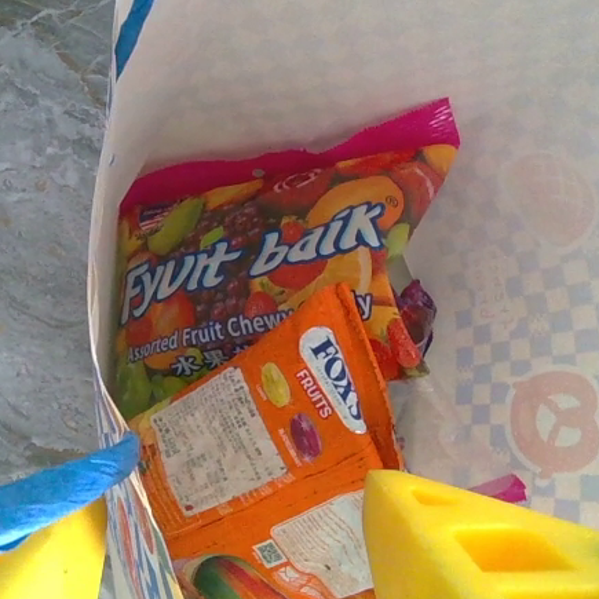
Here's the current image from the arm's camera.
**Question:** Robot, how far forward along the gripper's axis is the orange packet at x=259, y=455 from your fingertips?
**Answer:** About 10.8 centimetres, forward only.

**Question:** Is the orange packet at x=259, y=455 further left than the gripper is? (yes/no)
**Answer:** no

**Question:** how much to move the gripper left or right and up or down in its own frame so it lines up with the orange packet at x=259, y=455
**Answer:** It's 1.2 centimetres to the right and 8.6 centimetres down.

